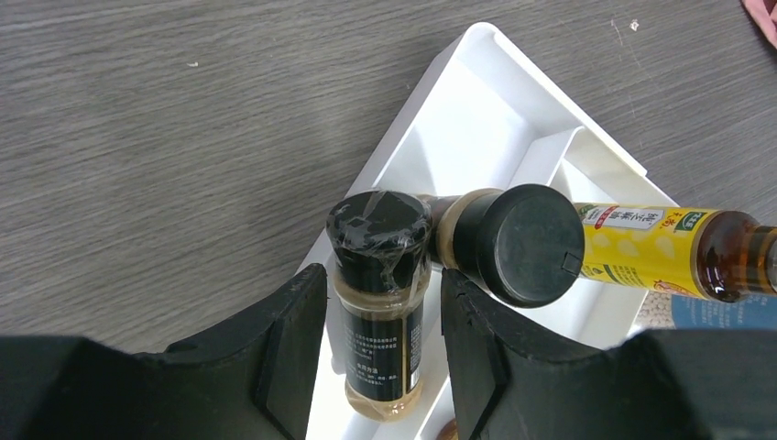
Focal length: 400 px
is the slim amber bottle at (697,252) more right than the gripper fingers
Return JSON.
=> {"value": true}
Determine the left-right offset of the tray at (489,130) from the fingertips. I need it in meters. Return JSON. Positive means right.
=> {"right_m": 0.063}
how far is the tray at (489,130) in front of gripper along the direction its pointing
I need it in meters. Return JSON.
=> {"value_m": 0.111}
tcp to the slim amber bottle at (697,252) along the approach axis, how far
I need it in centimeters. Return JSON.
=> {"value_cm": 0.6}
